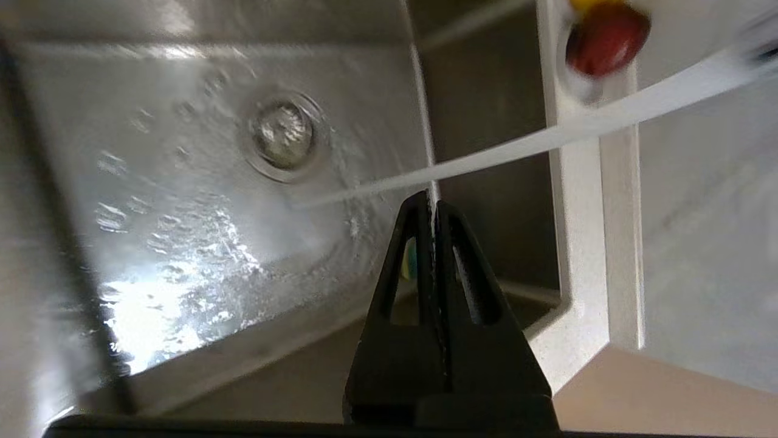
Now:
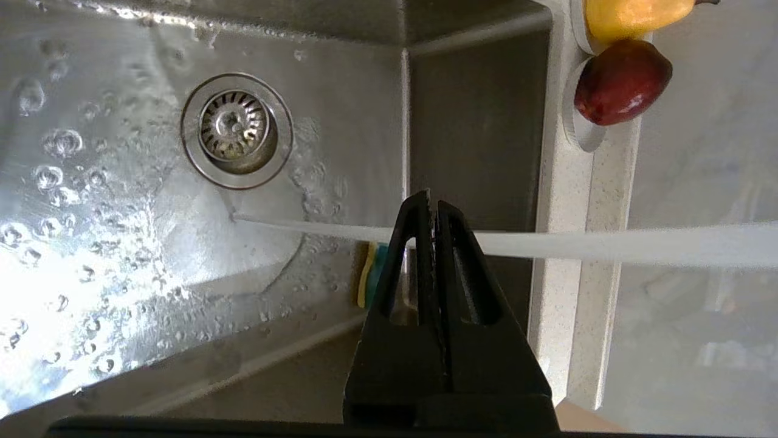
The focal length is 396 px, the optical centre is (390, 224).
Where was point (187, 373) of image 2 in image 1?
[268, 338]
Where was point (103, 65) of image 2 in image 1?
[180, 96]
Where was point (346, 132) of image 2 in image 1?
[372, 124]
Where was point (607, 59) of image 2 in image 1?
[589, 20]
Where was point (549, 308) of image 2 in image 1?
[575, 252]
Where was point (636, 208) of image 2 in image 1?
[645, 153]
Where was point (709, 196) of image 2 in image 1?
[712, 126]
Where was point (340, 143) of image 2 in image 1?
[369, 135]
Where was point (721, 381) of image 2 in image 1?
[753, 298]
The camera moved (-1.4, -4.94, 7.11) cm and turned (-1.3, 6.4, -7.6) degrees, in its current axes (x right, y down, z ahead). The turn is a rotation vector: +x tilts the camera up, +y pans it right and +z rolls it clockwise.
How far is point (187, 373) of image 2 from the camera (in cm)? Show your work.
In image 1: (268, 338)
Lens distortion: small
Without the rotation = (268, 338) rotated by (1.3, -6.4, 7.6) degrees = (204, 312)
Disparity in y = 312 - 373 = -61 px
Pixels from centre = 312 - 224 = 88 px
Depth = (focal length * move down - pixels from centre * move ahead) / disparity = (396 * (-4.94) - 88 * 7.11) / (-61) = (-1956.24 - 625.68) / (-61) = -2581.92 / (-61) = 42.3 cm
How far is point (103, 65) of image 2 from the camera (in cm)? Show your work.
In image 1: (180, 96)
Lens distortion: small
Without the rotation = (180, 96) rotated by (1.3, -6.4, 7.6) degrees = (139, 45)
Disparity in x = 139 - 103 = 36 px
Pixels from centre = 139 - 390 = -251 px
Depth = (focal length * move right - pixels from centre * move ahead) / disparity = (396 * (-1.4) - (-251) * 7.11) / 36 = (-554.4 - (-1784.61)) / 36 = 1230.21 / 36 = 34.2 cm
